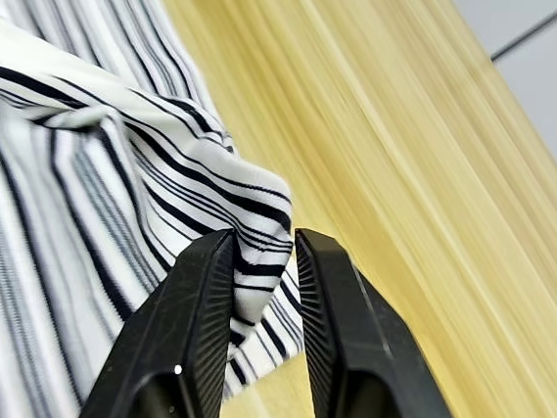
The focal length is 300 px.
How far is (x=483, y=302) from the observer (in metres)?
0.234

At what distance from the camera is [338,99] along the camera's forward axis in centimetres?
24.1

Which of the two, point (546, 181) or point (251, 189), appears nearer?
point (251, 189)

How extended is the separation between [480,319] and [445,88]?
298 millimetres

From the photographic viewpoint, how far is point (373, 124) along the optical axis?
254 millimetres

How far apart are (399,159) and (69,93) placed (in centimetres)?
23.1

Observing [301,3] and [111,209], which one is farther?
[301,3]

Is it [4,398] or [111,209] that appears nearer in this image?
[4,398]

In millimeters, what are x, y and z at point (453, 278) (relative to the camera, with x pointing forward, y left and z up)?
(227, -132, -53)

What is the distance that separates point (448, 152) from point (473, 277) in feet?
0.447

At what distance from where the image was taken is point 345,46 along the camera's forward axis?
282 mm

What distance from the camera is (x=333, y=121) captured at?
0.226m

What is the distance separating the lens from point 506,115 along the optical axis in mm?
516

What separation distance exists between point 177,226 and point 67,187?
0.040 meters

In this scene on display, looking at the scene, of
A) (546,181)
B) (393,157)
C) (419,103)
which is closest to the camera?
(393,157)

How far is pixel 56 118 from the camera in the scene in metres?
0.112

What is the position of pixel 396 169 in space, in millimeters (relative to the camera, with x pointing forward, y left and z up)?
(246, -96, 32)

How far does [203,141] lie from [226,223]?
3.7 centimetres

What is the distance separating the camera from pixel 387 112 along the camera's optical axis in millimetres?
276

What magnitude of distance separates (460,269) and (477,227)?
6.7cm

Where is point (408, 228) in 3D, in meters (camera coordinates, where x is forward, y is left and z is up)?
(0.223, -0.096, -0.015)

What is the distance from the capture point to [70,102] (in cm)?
11.5

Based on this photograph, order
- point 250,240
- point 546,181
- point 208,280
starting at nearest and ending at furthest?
point 208,280 < point 250,240 < point 546,181
